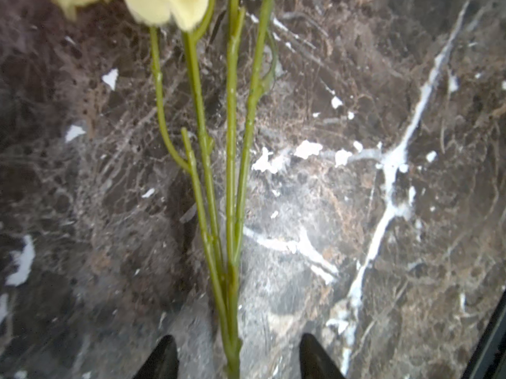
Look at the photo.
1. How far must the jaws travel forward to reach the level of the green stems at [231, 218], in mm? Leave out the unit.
47
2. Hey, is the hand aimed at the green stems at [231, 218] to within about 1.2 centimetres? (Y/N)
N.
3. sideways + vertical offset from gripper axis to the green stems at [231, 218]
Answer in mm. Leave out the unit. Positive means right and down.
(-2, -24)
